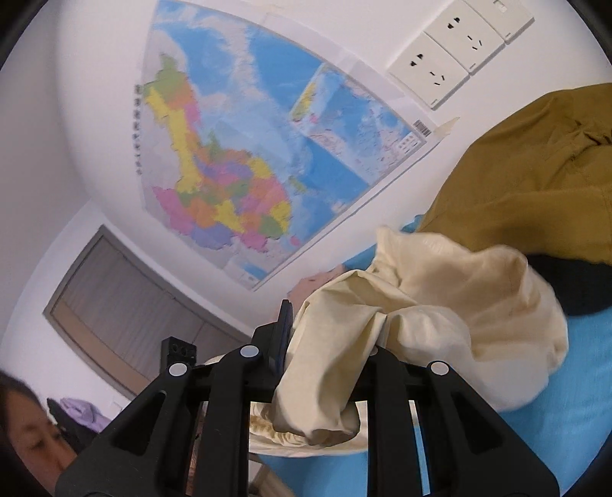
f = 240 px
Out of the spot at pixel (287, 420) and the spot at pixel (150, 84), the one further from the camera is the spot at pixel (150, 84).
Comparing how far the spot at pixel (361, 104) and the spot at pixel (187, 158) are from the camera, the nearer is the spot at pixel (361, 104).
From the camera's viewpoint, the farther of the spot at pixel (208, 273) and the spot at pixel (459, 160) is the spot at pixel (208, 273).
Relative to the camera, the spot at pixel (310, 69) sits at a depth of 10.7 in.
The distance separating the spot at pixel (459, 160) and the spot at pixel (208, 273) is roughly 42.4 in.
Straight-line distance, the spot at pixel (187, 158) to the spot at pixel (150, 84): 9.1 in.
